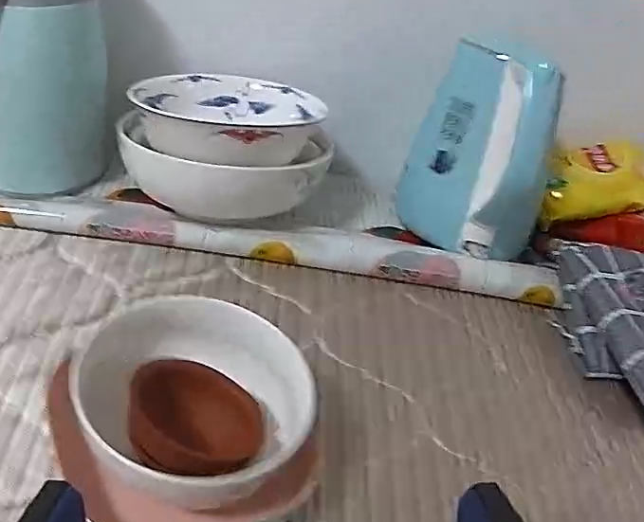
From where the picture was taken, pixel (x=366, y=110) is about 62.7 cm away.
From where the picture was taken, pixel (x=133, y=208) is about 49.2 cm away.
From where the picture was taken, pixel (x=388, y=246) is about 49.8 cm away.
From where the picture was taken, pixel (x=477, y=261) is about 50.7 cm away.
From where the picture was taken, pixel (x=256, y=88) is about 58.4 cm away.
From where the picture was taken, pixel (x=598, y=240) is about 58.6 cm away.
